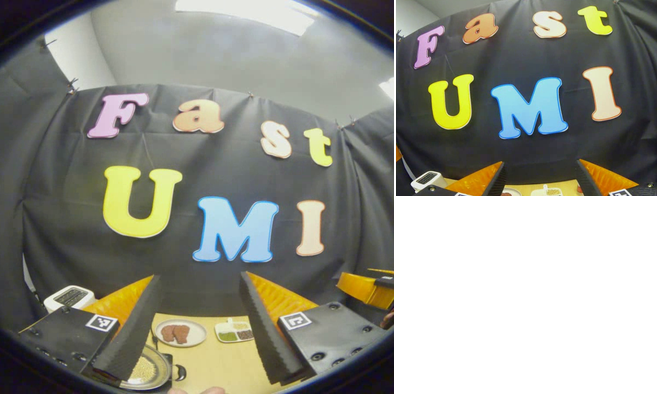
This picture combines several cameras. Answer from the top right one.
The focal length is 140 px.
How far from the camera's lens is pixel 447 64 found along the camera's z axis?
2.306 feet

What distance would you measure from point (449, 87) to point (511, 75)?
366 mm

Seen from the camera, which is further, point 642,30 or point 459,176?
point 459,176

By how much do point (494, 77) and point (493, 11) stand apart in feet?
1.712

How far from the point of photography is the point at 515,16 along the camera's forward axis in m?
0.699

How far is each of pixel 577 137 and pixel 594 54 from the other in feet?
1.632

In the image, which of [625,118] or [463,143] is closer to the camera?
[625,118]

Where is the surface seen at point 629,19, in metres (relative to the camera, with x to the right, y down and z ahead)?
(0.643, -0.592, 0.577)

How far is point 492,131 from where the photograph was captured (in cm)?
67.4

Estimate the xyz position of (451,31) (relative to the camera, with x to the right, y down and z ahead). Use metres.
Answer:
(-0.491, -0.489, 0.715)

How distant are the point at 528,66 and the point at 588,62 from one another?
302 millimetres

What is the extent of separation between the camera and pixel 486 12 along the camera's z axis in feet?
2.312

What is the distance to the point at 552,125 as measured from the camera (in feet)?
2.116

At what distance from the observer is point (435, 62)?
698 mm

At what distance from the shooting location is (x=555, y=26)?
0.674m

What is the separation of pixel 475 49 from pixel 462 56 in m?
0.088

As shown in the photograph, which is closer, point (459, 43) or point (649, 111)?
point (649, 111)

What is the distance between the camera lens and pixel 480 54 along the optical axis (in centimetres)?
69.3

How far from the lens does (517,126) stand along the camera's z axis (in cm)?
66.9

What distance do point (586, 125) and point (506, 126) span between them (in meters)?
0.396

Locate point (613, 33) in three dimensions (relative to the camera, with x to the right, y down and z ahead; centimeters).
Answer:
(50.7, -45.1, 62.8)
